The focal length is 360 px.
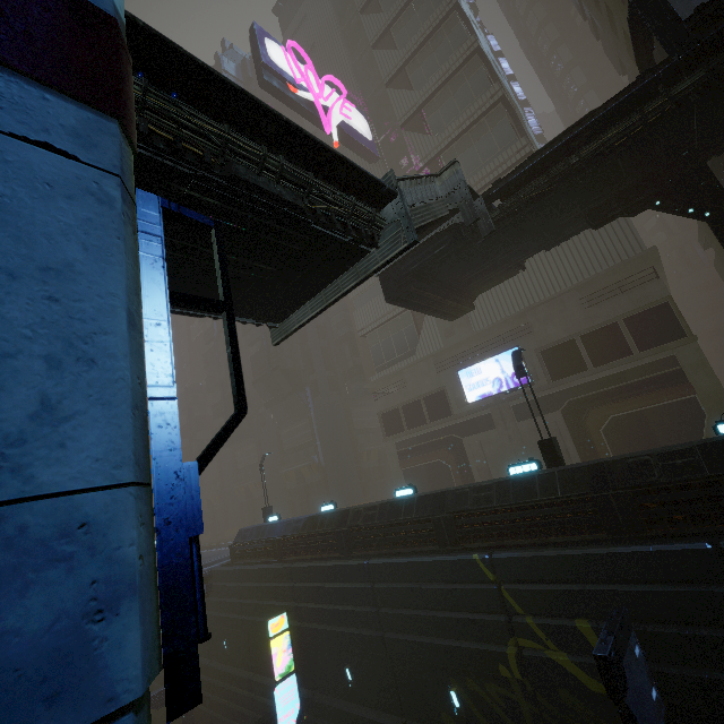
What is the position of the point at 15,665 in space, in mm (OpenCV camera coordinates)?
(-1296, 1136, 1354)

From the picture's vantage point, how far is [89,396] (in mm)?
1839

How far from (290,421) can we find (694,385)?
37.9 m

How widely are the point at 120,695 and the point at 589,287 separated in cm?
2974

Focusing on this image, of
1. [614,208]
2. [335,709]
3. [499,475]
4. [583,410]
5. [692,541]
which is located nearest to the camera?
[692,541]

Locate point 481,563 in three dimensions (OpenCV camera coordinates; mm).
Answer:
(4149, 7021, 12586)

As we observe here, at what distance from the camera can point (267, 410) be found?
162 ft

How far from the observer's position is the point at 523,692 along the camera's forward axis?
38.1 feet

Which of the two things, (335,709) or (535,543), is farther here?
(335,709)

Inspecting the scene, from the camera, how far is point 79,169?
225cm

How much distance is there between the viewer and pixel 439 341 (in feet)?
104

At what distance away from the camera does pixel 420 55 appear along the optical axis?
36062mm

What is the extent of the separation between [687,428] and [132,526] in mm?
27122

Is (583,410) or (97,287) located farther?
(583,410)

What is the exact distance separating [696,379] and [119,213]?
27.1 meters

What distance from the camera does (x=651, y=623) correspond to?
9578 millimetres

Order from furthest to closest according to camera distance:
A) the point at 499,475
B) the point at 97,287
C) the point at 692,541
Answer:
1. the point at 499,475
2. the point at 692,541
3. the point at 97,287

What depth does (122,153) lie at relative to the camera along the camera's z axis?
2574mm

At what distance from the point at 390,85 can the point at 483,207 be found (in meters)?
34.3

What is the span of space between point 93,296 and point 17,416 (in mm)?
735

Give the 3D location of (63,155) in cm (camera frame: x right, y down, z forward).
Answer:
(-182, -126, 221)

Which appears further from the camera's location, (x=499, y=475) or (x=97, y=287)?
(x=499, y=475)

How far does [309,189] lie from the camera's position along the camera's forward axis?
6.64 meters
